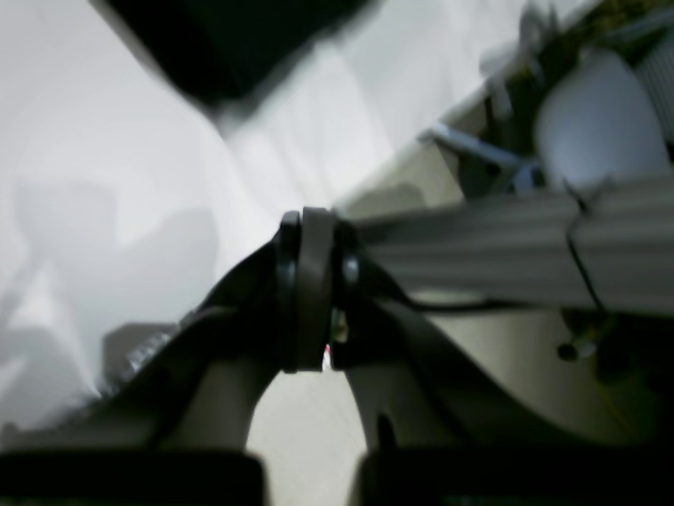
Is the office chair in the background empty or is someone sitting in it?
It looks empty.
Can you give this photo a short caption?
A blurry wrist-camera view of a dark gripper beside a white surface, with an office chair in the background.
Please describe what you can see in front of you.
My dark gripper is in the foreground by a shiny white surface with a black item at the top, while a grey horizontal band with a dark cable, a pale floor and a grey office chair are on the right.
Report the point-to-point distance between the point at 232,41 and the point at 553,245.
241 mm
